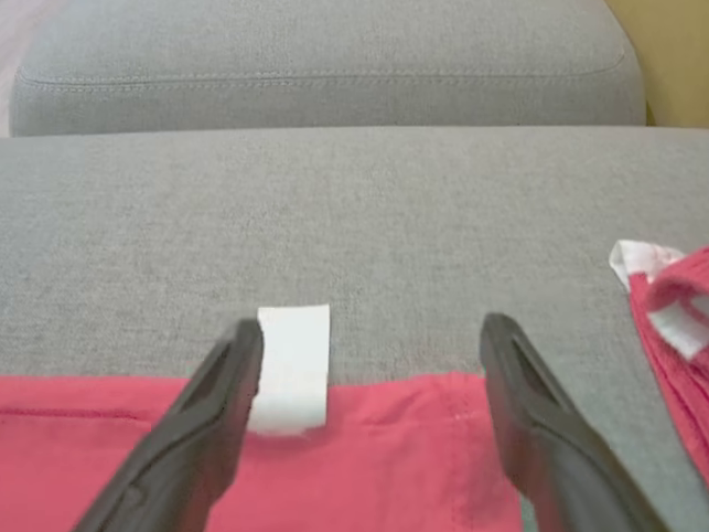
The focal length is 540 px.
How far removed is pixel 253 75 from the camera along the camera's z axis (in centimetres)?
42.8

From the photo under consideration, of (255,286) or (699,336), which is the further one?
(255,286)

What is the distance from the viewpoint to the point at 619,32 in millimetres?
463

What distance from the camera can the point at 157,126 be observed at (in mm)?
437

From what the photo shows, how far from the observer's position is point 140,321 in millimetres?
186

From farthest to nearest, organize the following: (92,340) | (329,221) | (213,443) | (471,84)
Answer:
(471,84) → (329,221) → (92,340) → (213,443)

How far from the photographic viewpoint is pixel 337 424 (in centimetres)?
15.3

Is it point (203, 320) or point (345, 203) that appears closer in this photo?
point (203, 320)

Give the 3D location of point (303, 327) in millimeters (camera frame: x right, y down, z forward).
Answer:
(-17, 21, 182)

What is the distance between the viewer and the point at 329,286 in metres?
0.198

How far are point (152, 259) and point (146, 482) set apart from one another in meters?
0.152

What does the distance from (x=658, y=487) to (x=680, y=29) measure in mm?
445

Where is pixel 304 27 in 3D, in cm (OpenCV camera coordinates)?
(-4.0, -19.1, 44.3)

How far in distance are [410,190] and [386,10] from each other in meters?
0.266

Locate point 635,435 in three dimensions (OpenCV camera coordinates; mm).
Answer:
(82, 50, 155)

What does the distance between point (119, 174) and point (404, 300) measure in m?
0.159

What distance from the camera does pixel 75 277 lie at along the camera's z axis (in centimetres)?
20.4

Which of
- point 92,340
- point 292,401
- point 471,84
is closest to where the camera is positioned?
point 292,401

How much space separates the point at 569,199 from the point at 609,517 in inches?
7.91

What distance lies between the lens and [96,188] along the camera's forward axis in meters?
0.255

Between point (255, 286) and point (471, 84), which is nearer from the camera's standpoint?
point (255, 286)

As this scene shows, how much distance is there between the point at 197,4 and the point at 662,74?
0.408 metres

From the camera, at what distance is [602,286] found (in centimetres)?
19.9
